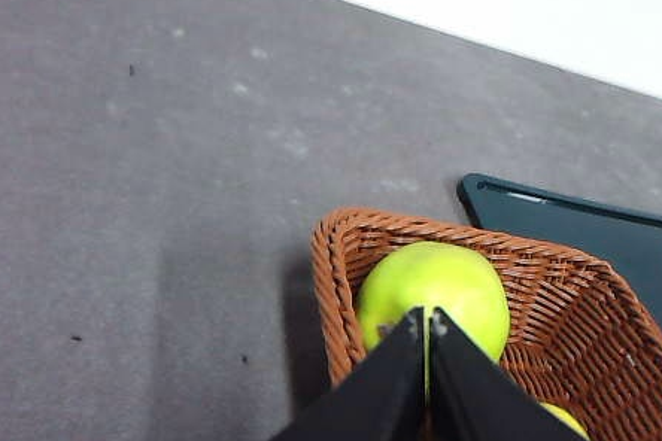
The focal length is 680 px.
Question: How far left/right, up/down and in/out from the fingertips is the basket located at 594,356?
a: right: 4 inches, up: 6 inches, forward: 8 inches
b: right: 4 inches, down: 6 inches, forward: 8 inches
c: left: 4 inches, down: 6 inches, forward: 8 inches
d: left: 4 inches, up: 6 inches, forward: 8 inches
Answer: b: right: 4 inches, down: 6 inches, forward: 8 inches

